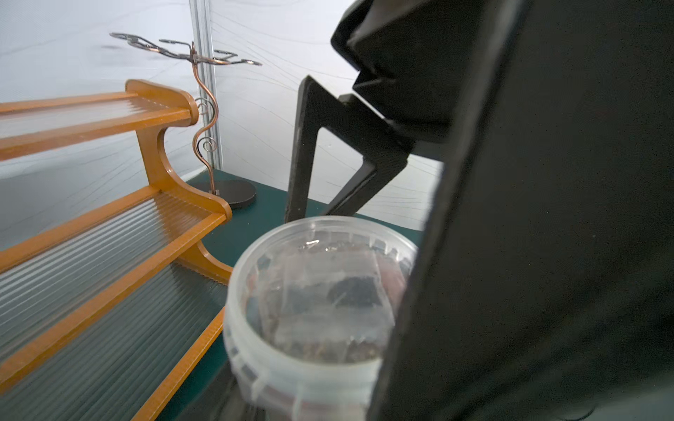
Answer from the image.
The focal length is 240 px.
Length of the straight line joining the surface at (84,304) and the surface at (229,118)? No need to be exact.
0.62 meters
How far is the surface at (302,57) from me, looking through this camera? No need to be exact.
0.60 meters
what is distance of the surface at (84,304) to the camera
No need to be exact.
0.22 meters
